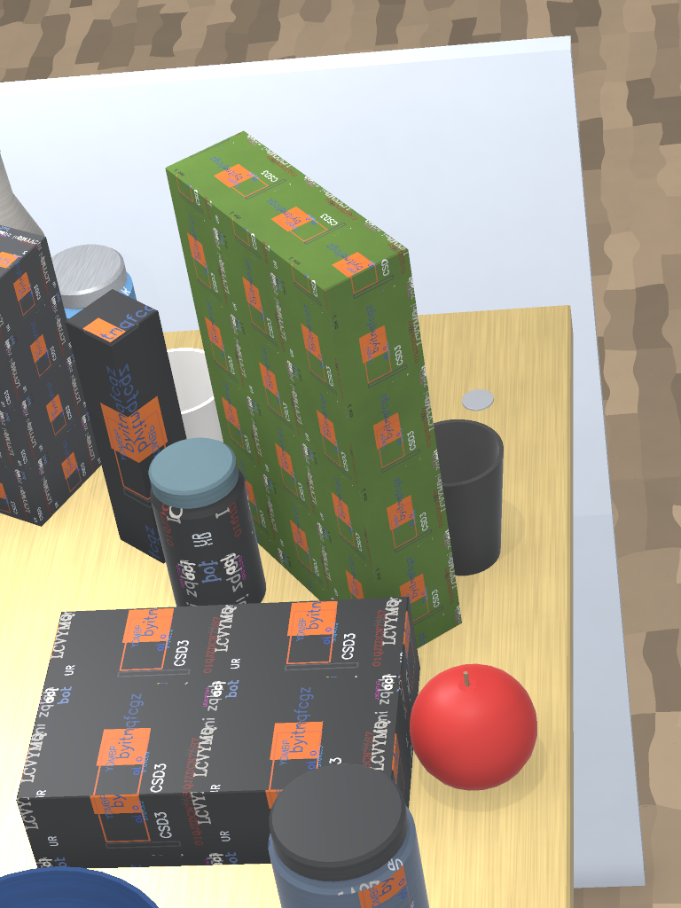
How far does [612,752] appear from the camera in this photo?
2.38 metres

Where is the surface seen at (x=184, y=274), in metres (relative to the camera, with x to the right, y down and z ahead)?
(-0.127, -0.146, 2.058)

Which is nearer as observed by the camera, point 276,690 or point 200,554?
point 276,690

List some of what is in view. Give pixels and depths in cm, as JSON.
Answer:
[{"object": "box", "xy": [208, 724], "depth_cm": 149.0}, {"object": "cup", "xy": [472, 491], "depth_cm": 159.8}]

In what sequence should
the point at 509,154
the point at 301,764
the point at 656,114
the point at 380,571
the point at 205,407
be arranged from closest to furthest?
the point at 301,764, the point at 380,571, the point at 205,407, the point at 509,154, the point at 656,114

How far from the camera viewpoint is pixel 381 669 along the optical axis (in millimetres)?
1506

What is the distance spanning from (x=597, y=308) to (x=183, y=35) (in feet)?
3.31

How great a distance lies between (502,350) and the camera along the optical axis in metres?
1.83

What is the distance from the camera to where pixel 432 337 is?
1.86 m

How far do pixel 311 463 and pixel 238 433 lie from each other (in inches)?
3.95

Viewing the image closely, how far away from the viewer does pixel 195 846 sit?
1.48 m

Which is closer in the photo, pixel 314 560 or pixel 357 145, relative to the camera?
pixel 314 560

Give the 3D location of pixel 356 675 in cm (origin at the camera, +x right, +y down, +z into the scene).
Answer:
(0.9, 13.2, 150.5)

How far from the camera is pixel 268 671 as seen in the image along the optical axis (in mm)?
1518

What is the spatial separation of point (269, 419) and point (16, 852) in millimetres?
307

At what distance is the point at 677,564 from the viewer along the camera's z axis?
284.8 centimetres

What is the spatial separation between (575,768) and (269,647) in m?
0.92

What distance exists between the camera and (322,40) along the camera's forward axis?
151.85 inches
